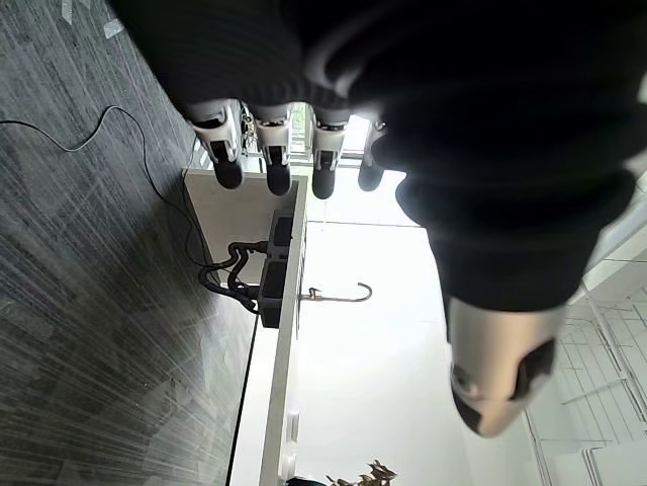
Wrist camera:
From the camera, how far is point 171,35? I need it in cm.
Maybe 8.6cm.

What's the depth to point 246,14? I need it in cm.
Maybe 8.5cm.

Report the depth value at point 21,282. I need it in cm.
It's 79.9cm away.

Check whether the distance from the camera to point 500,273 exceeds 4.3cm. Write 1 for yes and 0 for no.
1

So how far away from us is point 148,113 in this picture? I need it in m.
Its depth is about 1.306m.

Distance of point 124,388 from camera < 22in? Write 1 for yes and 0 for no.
0

